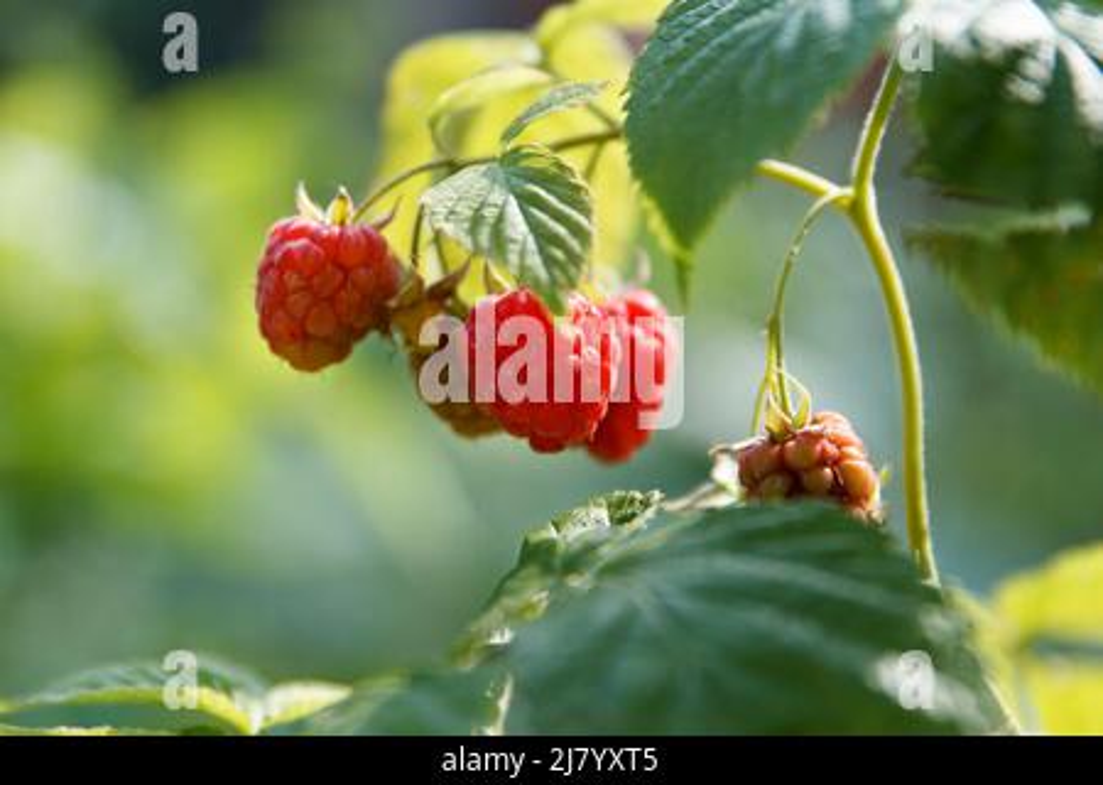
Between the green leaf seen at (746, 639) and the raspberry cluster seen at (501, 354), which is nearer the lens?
green leaf
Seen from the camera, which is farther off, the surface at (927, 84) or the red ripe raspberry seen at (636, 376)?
red ripe raspberry seen at (636, 376)
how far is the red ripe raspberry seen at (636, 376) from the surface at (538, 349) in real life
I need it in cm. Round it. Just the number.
4
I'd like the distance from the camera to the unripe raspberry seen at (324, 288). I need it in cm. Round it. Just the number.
35
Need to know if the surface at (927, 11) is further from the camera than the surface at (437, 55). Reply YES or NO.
NO.
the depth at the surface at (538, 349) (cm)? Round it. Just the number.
34
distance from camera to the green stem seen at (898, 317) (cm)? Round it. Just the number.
33
